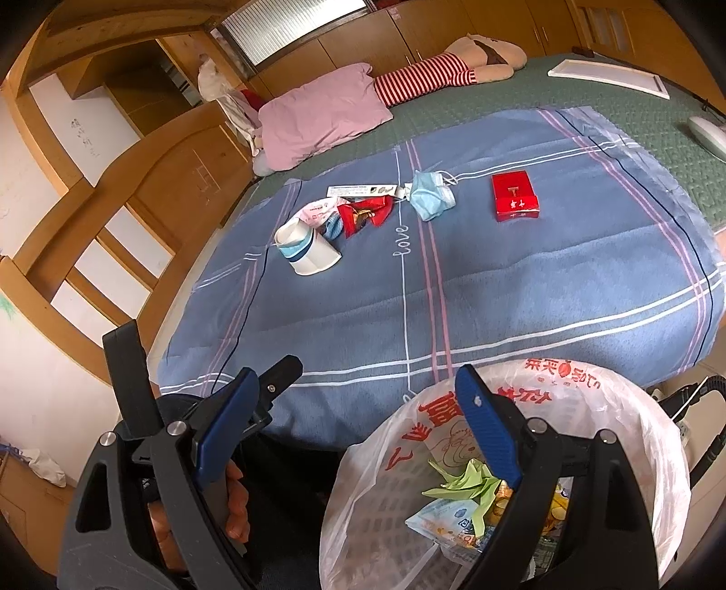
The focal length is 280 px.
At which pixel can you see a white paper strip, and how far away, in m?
[361, 191], 0.460 m

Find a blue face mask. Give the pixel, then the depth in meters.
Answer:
(429, 195), 0.364 meters

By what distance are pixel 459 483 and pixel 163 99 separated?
3379mm

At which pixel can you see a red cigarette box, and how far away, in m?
(515,195), 0.311 m

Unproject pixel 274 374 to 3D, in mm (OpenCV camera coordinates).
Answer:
(-59, 55, 183)

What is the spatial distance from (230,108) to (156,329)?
104.4cm

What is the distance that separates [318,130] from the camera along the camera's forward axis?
0.868 metres

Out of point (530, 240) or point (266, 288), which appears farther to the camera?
point (266, 288)

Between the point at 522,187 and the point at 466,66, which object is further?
the point at 466,66

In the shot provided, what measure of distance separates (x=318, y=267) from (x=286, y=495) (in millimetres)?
330

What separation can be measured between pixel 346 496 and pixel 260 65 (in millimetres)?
1804

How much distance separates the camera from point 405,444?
0.685 feet

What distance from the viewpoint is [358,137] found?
2.762 ft

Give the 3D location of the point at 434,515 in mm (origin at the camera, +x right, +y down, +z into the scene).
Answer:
(79, 231, 218)

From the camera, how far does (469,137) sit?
0.499 m

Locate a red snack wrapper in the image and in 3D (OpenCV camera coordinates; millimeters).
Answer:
(363, 213), at (6, -128, 432)

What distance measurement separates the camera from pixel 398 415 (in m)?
0.204

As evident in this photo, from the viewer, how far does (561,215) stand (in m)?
0.279

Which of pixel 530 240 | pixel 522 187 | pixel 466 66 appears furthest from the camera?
pixel 466 66

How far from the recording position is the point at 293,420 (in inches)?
12.19

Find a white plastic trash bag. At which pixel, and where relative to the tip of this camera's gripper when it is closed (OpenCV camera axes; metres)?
(545, 400), offset (0.141, 0.044, 0.039)

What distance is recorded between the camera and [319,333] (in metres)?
0.358
